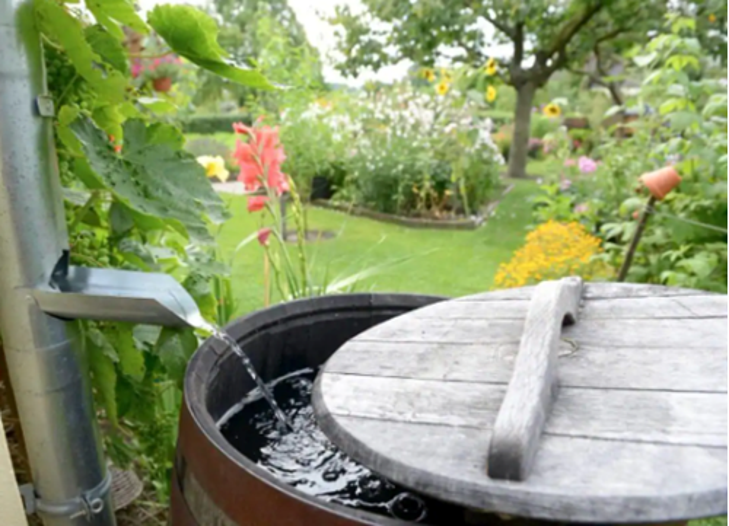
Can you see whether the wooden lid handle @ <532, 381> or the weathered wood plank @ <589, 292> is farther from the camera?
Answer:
Farther: the weathered wood plank
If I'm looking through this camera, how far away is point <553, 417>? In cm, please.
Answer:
Somewhere near 106.7 cm.
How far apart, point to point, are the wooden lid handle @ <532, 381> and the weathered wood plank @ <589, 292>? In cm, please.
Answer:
Around 35.9 cm.
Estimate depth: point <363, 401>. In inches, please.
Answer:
Roughly 45.4 in from the viewpoint.
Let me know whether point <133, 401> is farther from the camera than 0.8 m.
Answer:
yep
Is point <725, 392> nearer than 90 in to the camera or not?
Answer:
yep
